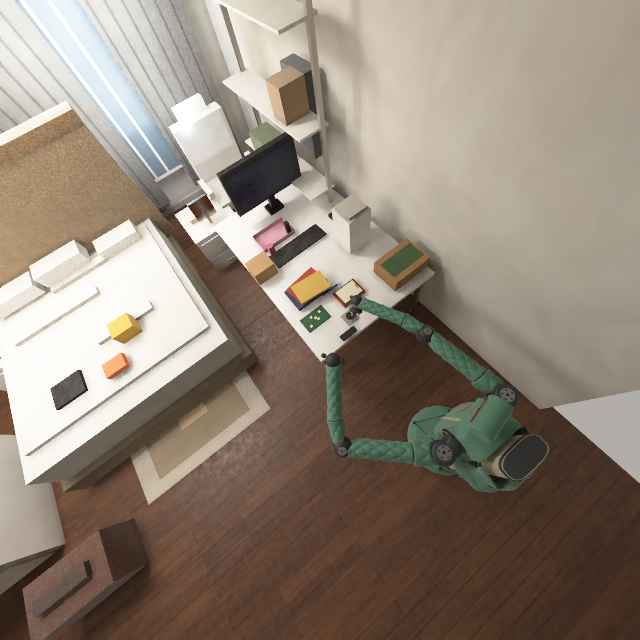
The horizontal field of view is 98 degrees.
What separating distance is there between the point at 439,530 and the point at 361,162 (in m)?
3.037

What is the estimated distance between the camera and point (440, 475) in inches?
91.89

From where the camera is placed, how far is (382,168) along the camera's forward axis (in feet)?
7.138

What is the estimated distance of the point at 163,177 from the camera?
360.0 cm

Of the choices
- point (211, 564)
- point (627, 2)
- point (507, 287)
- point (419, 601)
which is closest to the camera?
point (627, 2)

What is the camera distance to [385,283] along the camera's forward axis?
2.300 meters

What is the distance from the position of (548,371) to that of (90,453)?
3.721 m

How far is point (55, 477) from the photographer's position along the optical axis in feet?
7.531

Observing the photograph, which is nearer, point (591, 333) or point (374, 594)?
point (591, 333)

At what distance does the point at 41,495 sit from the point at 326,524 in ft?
8.664

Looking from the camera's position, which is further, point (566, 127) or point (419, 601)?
point (419, 601)

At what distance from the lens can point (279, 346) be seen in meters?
2.995

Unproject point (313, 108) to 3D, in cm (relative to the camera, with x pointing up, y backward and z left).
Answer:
(167.6, -220.8, 5.1)

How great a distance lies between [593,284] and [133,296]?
3434mm

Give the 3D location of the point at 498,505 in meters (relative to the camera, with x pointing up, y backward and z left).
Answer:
(-1.466, -2.203, -1.411)

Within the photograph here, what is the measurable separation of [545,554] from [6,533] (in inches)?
162.14

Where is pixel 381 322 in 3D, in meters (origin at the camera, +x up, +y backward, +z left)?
(-0.026, -2.955, -0.652)

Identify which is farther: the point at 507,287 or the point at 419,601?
the point at 419,601

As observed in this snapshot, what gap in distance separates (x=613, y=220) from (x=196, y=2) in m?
4.017

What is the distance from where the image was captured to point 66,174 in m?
2.474

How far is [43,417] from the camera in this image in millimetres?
2296

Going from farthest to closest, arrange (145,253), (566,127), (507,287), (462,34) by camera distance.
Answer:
(145,253), (507,287), (462,34), (566,127)

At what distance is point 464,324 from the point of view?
2.573 m
